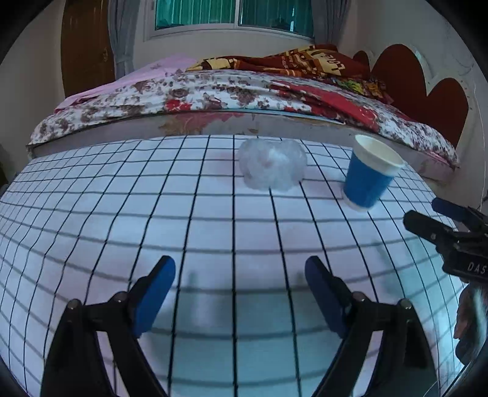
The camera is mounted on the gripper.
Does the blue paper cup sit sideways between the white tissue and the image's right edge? Yes.
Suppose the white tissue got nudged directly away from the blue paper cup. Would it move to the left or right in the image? Left.
